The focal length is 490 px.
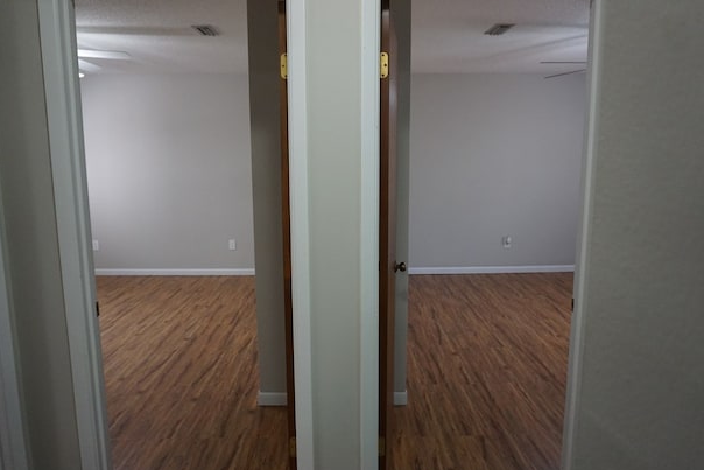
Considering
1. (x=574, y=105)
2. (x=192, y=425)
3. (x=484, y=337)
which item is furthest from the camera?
(x=574, y=105)

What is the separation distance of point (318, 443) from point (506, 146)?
15.4ft

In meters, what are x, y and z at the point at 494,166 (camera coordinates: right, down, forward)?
(1.70, -0.82, 5.78)

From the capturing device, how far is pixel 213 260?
594 cm

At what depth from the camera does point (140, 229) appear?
19.2 ft

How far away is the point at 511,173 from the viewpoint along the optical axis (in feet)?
19.1

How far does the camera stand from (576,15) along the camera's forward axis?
2994 mm

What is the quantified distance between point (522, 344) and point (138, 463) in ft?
9.27

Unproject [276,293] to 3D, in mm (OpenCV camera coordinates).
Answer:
(-449, 347, 2896)

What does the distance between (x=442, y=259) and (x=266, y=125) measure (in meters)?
3.74

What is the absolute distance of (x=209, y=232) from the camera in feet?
19.3

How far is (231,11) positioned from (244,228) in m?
3.30

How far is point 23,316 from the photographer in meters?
1.79

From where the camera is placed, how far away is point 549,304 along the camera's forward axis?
15.9ft

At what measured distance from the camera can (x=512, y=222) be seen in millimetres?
5914

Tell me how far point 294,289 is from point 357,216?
1.18 feet

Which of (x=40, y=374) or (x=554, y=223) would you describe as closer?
(x=40, y=374)

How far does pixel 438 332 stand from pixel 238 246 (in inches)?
112

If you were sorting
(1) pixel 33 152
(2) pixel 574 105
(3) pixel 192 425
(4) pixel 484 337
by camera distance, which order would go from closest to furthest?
(1) pixel 33 152 < (3) pixel 192 425 < (4) pixel 484 337 < (2) pixel 574 105

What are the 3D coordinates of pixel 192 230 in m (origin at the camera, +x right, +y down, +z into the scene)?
(-1.93, -0.06, 5.87)

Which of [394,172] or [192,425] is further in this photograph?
[192,425]

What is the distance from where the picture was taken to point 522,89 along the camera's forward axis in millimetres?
5650
